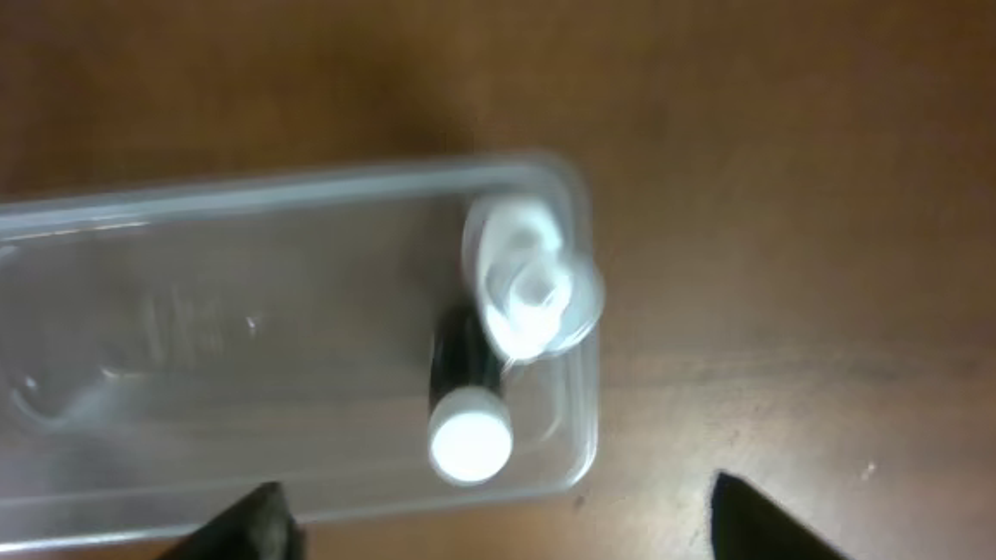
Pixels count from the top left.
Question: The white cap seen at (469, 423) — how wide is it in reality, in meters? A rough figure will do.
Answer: 0.03

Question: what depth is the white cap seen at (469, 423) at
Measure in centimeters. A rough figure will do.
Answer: 20

